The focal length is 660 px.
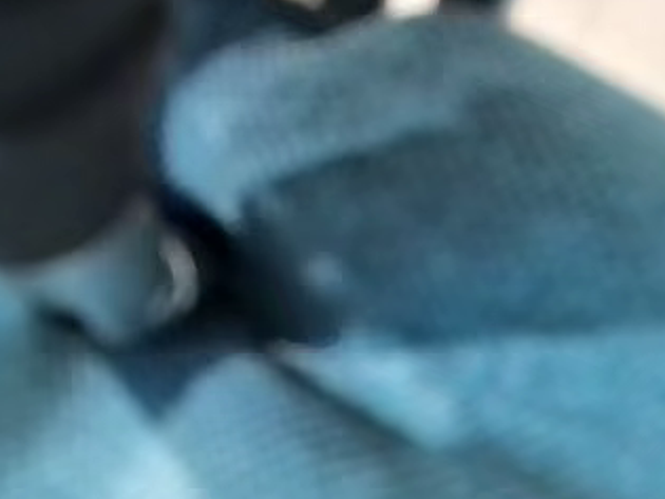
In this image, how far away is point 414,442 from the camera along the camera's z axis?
10.0 centimetres

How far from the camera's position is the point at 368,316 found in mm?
104

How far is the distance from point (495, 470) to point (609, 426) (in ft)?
0.058

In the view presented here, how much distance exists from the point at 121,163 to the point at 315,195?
0.123 feet

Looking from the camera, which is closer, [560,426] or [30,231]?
[30,231]

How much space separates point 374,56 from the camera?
0.108m

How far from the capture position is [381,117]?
0.106 m

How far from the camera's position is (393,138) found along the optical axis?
10.6 cm

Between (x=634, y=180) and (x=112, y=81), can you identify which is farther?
(x=634, y=180)

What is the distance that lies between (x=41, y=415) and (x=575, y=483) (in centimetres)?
7.9

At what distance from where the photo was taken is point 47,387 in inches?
3.90

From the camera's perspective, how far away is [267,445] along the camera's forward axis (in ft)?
0.318

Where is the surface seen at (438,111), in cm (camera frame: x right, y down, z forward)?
(1.7, -2.2, 10.6)

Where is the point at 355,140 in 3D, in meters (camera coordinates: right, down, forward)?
(0.004, -0.018, 0.106)

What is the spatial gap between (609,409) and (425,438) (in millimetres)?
27

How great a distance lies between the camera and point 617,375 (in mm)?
100

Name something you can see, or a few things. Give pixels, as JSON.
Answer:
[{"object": "cloth", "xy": [514, 377]}]

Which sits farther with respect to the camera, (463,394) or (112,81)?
(463,394)
